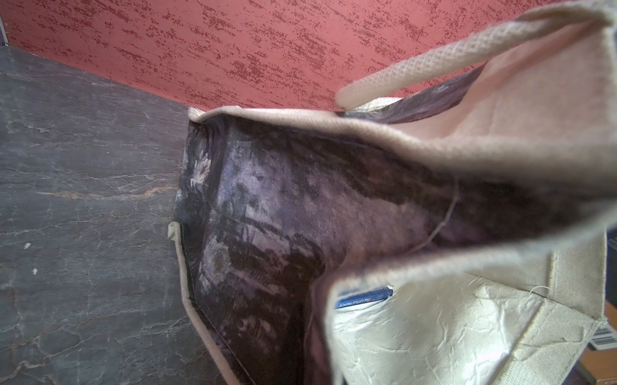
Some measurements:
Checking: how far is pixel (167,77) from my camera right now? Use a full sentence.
The scene depth at pixel (167,77) is 47.4cm.
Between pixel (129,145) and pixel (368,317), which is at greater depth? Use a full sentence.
Of pixel (129,145) and pixel (368,317), the one farther from the camera is pixel (129,145).
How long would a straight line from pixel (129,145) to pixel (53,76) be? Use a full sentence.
Taking depth into account, pixel (129,145) and pixel (53,76) are 20.7cm apart.
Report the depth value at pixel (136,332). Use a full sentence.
Pixel (136,332) lies at roughly 18.9cm from the camera.
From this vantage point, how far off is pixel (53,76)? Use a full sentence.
Relative to the camera, pixel (53,76) sits at a depth of 37.6cm.
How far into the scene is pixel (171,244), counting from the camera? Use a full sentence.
From the viewpoint of this photo, pixel (171,244) is 25.6cm away.
